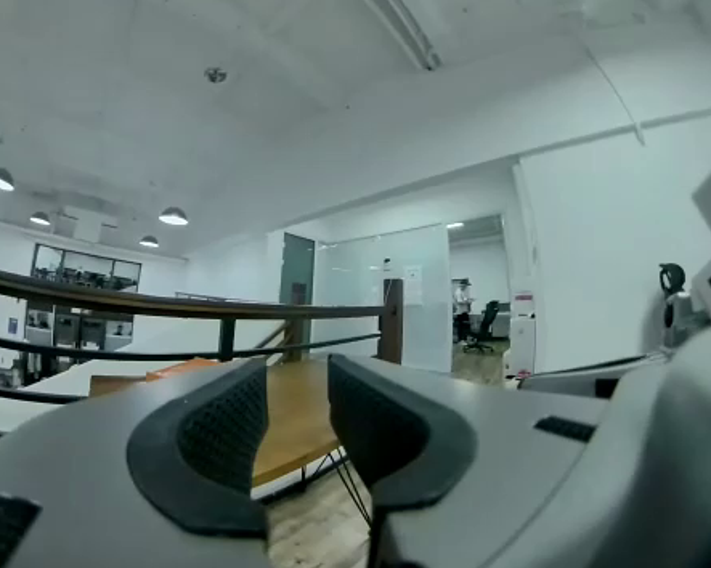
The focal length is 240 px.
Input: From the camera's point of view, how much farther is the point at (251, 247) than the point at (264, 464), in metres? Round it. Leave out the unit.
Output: 3.8
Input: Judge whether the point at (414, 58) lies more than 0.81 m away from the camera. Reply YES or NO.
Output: YES
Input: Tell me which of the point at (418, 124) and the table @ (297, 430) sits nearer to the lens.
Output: table @ (297, 430)
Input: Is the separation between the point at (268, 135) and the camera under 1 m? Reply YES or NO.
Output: NO
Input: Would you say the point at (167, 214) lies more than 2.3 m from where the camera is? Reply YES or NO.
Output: YES
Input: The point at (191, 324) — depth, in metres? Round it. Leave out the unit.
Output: 2.1
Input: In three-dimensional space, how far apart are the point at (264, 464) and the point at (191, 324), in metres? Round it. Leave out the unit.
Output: 2.2
